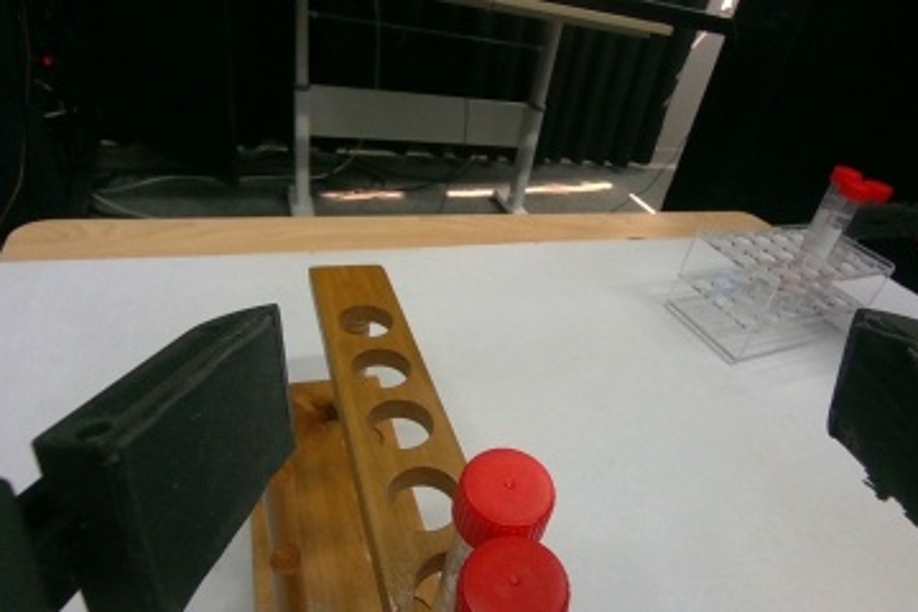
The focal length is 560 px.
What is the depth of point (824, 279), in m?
0.41
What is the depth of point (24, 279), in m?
0.34
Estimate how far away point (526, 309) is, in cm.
41.9
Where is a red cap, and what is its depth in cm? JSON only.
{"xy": [513, 577], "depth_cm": 10.2}
